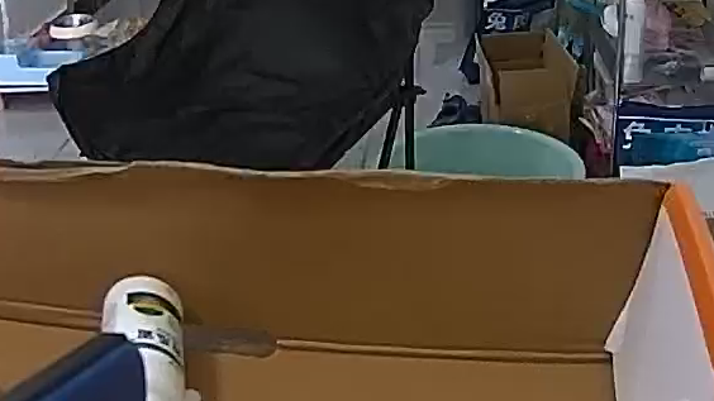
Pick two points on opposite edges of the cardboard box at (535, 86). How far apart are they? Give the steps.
Real span ≈ 21.1 cm
Opposite edges: (481, 86), (576, 86)
Span in pixels = 576 - 481 = 95 px
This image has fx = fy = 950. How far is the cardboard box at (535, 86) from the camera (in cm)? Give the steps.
Distance from the camera = focal length × real span / span in pixels = 950 × 21.1 / 95 = 211.0 cm
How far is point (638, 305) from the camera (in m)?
0.290
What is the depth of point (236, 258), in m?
0.310
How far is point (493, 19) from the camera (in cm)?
256.9
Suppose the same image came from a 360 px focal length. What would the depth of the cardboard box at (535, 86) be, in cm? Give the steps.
Distance from the camera = focal length × real span / span in pixels = 360 × 21.1 / 95 = 80.0 cm
